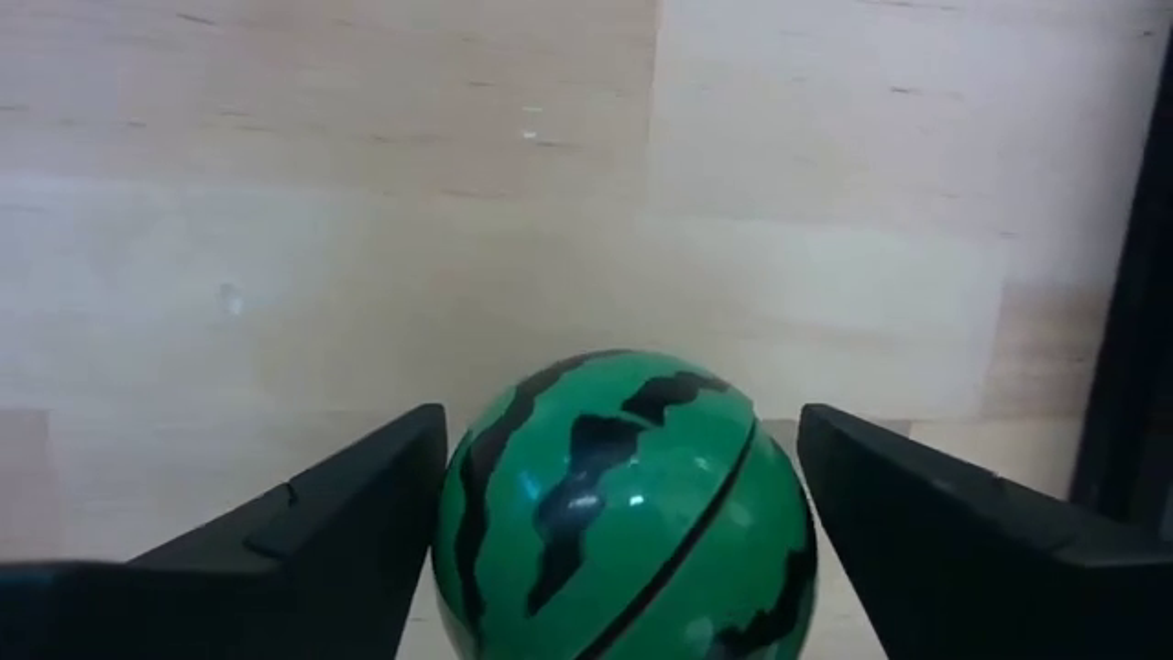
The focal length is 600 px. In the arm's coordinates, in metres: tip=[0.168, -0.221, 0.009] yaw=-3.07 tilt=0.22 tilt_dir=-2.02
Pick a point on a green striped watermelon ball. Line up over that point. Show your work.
Green striped watermelon ball: pixel (624, 514)
Spot straight below the gripper: (642, 428)
Gap right in the image: about -0.010 m
Gap up in the image: about 0.001 m
Image right, in the arm's axes = (cos(yaw), sin(yaw)) = (cos(-3.07), sin(-3.07)) = (-0.997, -0.072)
Image up, in the arm's axes = (-sin(yaw), cos(yaw)) = (0.072, -0.997)
Move = gap right * image right + gap up * image up = -0.010 * (-0.997, -0.072) + 0.001 * (0.072, -0.997) = (0.010, 0.000) m
New position = tip + move = (0.168, -0.221) + (0.010, 0.000) = (0.178, -0.221) m
Distance to move = sqrt(0.010^2 + 0.000^2) = 0.010 m
Lined up to begin with (within 0.02 m)? 0.010 < 0.02, so yes
